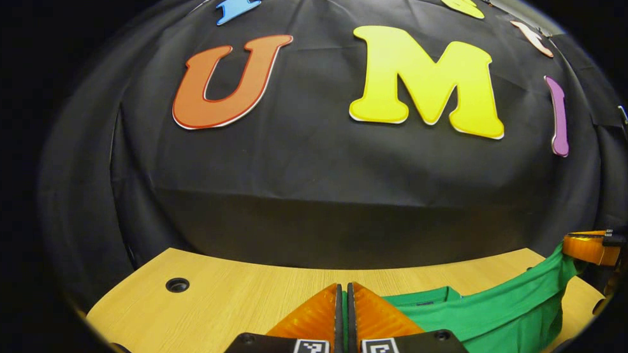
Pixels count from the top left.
Camera distance of pixel (280,285)? It's 0.308 m away.
The light wooden table at (227,297) — depth? 0.256 m, roughly.
Which one is farther, camera-wise: the green knitted polo shirt at (488,327) or pixel (447,169)? The farther one is pixel (447,169).
If I'm looking through this camera, how far away is pixel (401,276)? 0.327 m.
Camera-to-pixel (239,138) range? Around 0.363 m.
i need the depth for pixel (268,178) Pixel (268,178) sits about 0.359 m away.
Compute the norm of the vector from the green knitted polo shirt at (488,327) to pixel (268,178). Roughly 0.459 m in a straight line.
Work out how far pixel (484,324) is from the camera's viewpoint. Its depth is about 0.132 m.
